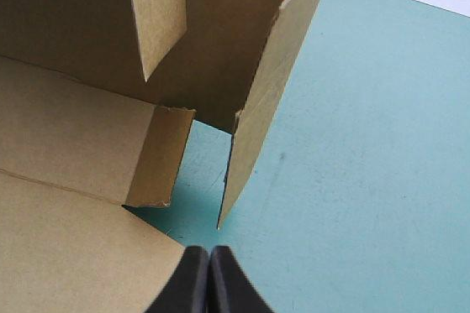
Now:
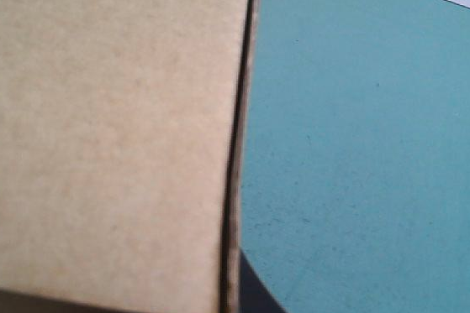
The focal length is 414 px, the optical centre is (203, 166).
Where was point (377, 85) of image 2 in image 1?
[325, 32]
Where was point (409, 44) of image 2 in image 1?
[348, 10]
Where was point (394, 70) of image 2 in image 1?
[337, 24]
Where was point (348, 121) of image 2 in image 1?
[305, 50]
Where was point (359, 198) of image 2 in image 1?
[309, 91]
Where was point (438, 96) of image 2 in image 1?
[365, 39]
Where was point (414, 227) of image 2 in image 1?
[343, 107]
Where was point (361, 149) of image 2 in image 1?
[312, 66]
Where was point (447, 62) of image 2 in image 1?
[373, 21]
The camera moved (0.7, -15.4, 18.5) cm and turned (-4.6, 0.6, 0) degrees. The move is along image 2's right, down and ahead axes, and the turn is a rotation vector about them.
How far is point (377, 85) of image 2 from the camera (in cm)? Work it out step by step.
Match in image 1: (325, 32)
Lens distortion: small
Corrected for the turn = (325, 32) rotated by (4.6, -0.6, 0) degrees = (324, -5)
Shift in y = -5 − 85 = -90 px
Pixels from centre = -5 − 166 = -171 px
Depth = (focal length × move down − pixels from centre × move ahead) ÷ shift = (414 × (-15.4) − (-171) × 18.5) ÷ (-90) = (-6375.6 − (-3163.5)) ÷ (-90) = -3212.1 ÷ (-90) = 35.7 cm
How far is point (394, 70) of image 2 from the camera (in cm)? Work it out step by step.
Match in image 1: (337, 24)
Lens distortion: small
Corrected for the turn = (337, 24) rotated by (4.6, -0.6, 0) degrees = (336, -14)
Shift in y = -14 − 70 = -84 px
Pixels from centre = -14 − 166 = -180 px
Depth = (focal length × move down − pixels from centre × move ahead) ÷ shift = (414 × (-15.4) − (-180) × 18.5) ÷ (-84) = (-6375.6 − (-3330)) ÷ (-84) = -3045.6 ÷ (-84) = 36.3 cm
